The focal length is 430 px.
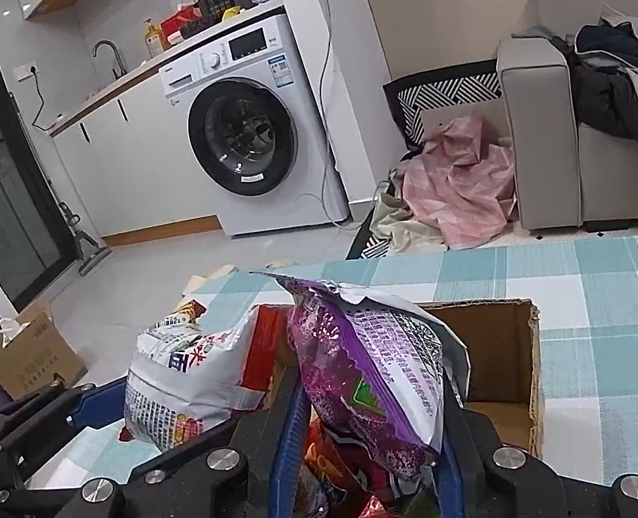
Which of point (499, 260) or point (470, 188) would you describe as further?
point (470, 188)

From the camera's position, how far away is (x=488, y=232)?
1.563m

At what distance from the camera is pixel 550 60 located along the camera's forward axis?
3.522 feet

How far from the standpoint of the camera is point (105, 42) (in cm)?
227.8

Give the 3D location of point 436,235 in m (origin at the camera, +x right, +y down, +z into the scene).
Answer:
(0.468, -0.095, 1.667)

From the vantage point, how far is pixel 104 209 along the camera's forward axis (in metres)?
2.639

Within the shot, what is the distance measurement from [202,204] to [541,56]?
181.1cm

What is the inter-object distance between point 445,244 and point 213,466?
5.300 feet

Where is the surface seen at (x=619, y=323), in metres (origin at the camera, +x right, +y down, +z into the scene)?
(0.283, 0.059, 0.328)

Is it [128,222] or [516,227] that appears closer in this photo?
[516,227]

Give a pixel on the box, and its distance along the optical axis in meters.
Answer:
[504,351], 0.275 meters

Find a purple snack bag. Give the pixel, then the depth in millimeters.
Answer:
(372, 371), 96 millimeters

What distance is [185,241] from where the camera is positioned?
2458 millimetres

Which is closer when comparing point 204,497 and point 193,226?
point 204,497

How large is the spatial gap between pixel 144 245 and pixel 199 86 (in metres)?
1.232

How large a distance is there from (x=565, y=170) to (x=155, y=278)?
195.2 cm

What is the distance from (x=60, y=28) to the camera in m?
2.262

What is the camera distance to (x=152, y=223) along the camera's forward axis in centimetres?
254.4

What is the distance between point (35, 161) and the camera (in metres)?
2.342
